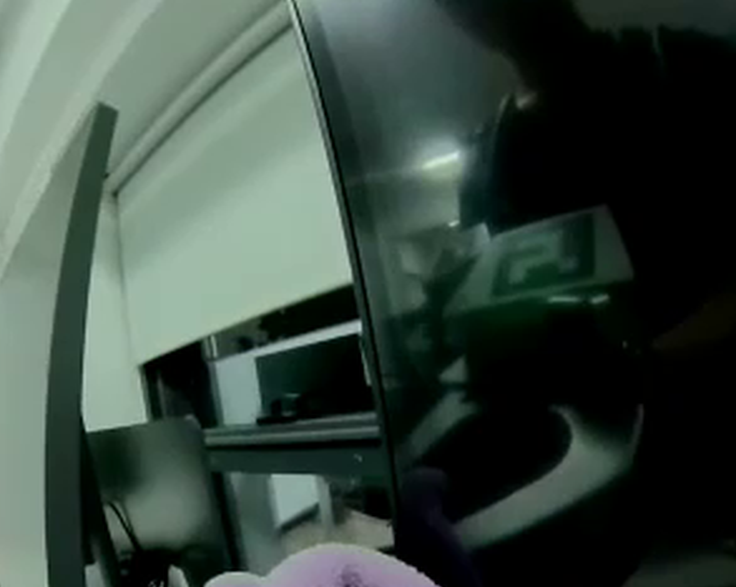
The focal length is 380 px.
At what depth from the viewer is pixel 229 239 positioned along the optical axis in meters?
0.806

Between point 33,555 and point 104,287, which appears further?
point 104,287

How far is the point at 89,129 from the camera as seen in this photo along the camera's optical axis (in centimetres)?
18.6

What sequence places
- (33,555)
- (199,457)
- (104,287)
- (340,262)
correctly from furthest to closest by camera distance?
1. (104,287)
2. (340,262)
3. (199,457)
4. (33,555)

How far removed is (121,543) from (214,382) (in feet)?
1.767

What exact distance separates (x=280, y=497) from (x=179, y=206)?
30.44 inches

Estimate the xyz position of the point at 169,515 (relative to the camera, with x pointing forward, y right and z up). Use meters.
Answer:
(0.372, -0.244, -0.267)

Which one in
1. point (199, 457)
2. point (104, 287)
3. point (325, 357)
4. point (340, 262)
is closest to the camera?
point (199, 457)

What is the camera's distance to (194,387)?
0.988m

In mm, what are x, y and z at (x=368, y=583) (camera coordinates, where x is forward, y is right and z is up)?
(79, 3, -72)

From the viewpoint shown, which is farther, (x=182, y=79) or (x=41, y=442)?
(x=182, y=79)

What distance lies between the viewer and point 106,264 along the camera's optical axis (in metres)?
1.042

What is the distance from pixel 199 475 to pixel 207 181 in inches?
28.36

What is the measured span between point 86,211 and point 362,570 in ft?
0.662

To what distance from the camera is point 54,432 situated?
0.119 m

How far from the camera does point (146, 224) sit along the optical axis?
100.6cm

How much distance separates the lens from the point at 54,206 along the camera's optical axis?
0.623 ft

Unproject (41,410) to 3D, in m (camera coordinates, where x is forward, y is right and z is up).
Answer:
(0.124, -0.142, -0.042)

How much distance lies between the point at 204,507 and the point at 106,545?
11.7 centimetres

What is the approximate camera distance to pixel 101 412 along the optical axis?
884mm

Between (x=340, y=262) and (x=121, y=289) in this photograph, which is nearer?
(x=340, y=262)

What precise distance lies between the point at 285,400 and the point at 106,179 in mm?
932

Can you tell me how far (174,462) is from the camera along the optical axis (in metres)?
0.370
